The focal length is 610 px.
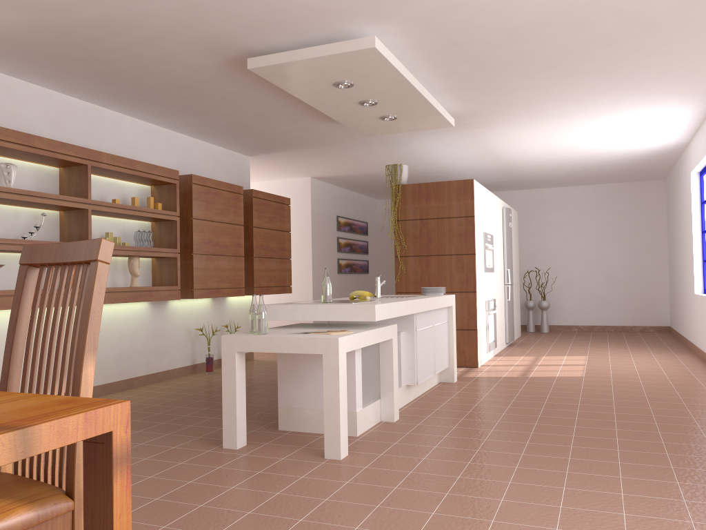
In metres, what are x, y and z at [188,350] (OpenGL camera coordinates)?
(-1.71, -0.88, -6.34)

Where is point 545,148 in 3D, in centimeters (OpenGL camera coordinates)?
(233, 141, -742)

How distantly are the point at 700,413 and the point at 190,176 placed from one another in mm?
4675

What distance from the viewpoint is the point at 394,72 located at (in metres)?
4.18

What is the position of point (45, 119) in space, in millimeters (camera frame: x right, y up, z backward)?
(-2402, 1135, -4781)

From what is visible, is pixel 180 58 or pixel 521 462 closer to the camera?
pixel 521 462

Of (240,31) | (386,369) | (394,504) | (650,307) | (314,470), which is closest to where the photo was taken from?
(394,504)

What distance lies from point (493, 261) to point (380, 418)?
3843 millimetres

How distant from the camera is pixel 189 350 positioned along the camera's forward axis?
6.36 meters

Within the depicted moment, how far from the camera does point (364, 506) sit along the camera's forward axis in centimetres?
256

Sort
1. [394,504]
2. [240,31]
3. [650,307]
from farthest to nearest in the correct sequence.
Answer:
1. [650,307]
2. [240,31]
3. [394,504]

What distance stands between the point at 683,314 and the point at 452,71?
5.66 meters

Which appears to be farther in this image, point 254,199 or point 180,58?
point 254,199

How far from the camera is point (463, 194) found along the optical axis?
257 inches

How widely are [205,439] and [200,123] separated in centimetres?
334

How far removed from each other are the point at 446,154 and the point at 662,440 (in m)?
4.82

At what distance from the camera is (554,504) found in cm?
255

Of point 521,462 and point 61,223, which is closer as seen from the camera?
point 521,462

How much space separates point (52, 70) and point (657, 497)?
15.0 ft

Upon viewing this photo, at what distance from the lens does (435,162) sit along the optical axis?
8.17 meters

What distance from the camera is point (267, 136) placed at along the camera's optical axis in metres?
6.51

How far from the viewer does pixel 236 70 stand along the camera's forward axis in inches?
176

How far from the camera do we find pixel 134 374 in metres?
5.60
